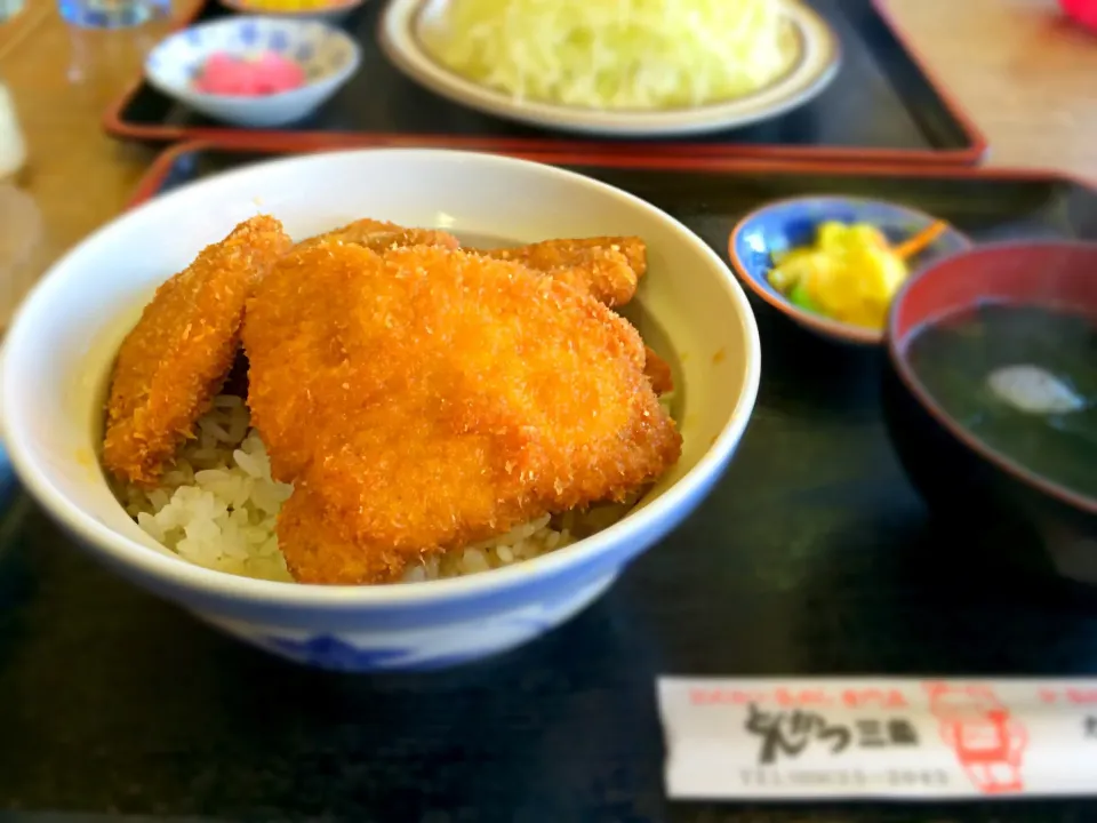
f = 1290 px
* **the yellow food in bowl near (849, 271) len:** 0.06 m
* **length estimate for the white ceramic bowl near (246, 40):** 0.09 m
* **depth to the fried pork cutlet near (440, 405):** 0.30 m
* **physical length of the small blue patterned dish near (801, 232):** 0.08 m
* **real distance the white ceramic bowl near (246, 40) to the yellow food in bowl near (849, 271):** 0.30 m
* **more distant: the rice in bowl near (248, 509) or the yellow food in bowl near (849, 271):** the yellow food in bowl
